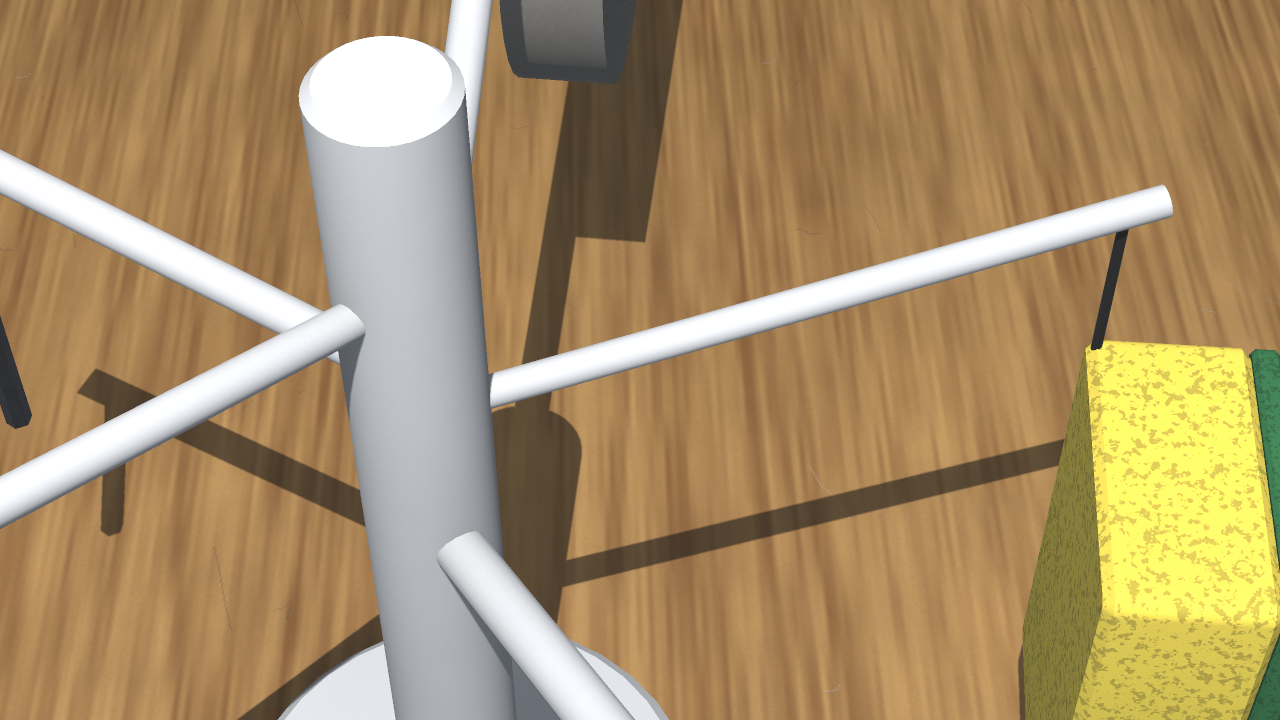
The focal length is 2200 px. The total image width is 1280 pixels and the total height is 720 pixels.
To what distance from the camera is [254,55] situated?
0.74 m

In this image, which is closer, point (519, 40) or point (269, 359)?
point (269, 359)

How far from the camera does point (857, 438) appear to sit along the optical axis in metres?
0.63

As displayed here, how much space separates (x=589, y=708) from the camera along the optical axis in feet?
1.30

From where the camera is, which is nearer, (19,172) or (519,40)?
(19,172)

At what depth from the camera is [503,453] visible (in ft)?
2.06

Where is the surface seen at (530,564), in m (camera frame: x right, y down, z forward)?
(-0.030, 0.056, 0.602)

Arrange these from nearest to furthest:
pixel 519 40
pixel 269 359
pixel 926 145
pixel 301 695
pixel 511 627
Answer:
1. pixel 269 359
2. pixel 511 627
3. pixel 519 40
4. pixel 301 695
5. pixel 926 145

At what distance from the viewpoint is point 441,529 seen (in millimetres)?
432

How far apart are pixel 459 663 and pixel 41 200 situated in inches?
5.12

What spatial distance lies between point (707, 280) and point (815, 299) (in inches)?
9.85

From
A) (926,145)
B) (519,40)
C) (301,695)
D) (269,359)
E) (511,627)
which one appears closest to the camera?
(269,359)

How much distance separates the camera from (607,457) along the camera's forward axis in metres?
0.63

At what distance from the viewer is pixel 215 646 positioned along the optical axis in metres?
0.58

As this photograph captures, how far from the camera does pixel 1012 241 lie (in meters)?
0.42

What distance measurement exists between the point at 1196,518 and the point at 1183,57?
0.35 meters

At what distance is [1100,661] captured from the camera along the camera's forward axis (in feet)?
1.40

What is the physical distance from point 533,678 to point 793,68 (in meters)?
0.37

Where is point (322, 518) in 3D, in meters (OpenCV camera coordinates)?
(-0.089, 0.044, 0.613)

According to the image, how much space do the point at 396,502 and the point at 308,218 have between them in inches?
11.10

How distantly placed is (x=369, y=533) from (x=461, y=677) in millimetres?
46

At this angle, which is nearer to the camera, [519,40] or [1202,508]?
[1202,508]

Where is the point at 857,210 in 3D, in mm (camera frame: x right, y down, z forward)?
(69, -47, 694)
